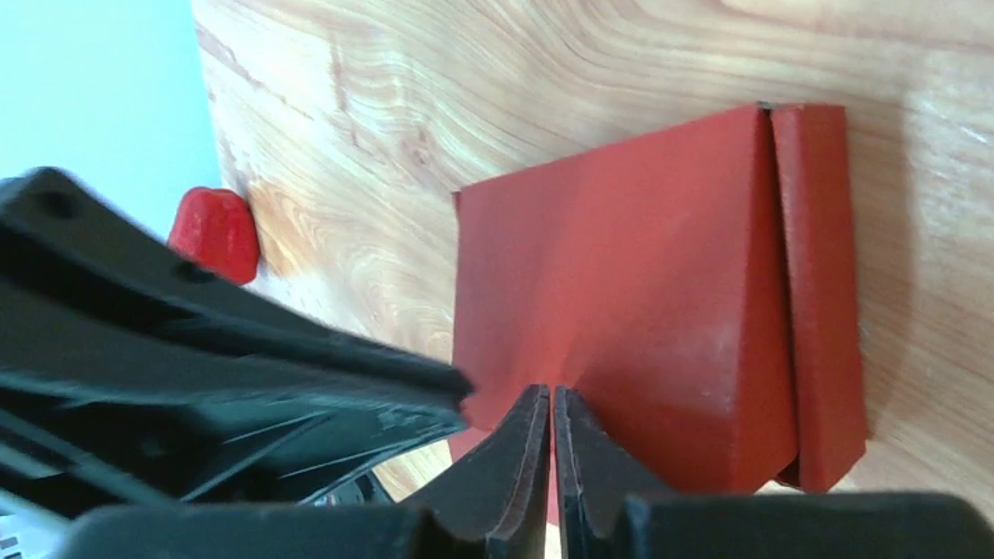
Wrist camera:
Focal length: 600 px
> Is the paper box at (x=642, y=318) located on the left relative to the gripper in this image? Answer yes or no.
no
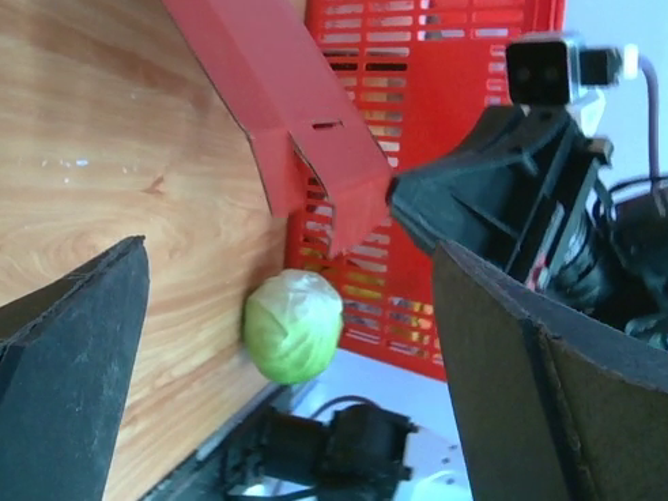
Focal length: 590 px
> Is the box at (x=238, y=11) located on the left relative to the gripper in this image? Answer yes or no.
yes
